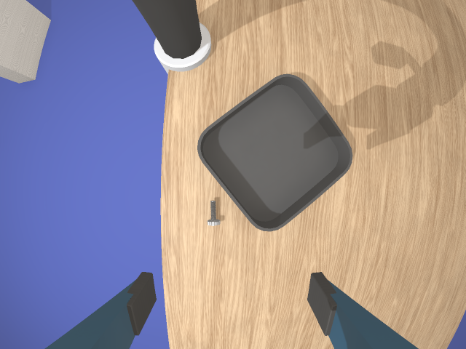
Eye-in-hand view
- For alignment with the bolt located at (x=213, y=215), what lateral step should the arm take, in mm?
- 27 mm left.
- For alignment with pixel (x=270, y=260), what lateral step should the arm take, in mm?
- 62 mm right.
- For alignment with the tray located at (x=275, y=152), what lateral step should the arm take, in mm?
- 66 mm right.
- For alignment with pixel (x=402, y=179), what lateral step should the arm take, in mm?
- 320 mm right.
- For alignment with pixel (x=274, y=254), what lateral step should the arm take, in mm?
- 69 mm right.
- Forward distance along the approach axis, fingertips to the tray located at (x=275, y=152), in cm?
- Around 24.4 cm.
